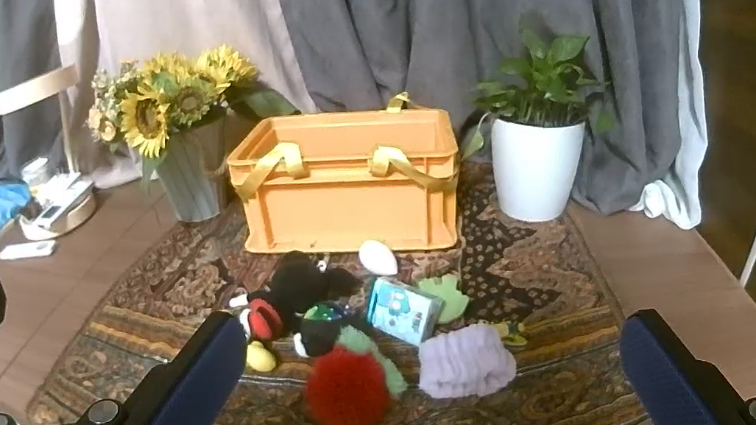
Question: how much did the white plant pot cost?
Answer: can't tell from a photo

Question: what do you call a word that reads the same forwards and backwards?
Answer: it's called a palindrome.

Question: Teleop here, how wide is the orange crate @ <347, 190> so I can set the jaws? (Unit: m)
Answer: 0.285

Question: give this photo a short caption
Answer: toys and a crate on a rug

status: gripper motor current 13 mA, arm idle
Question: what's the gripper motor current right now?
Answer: the gripper motor current is 13 mA.

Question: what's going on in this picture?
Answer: an orange crate with yellow straps sits on a patterned rug with soft toys and other small items in front of it, between a vase of sunflowers and a potted plant.

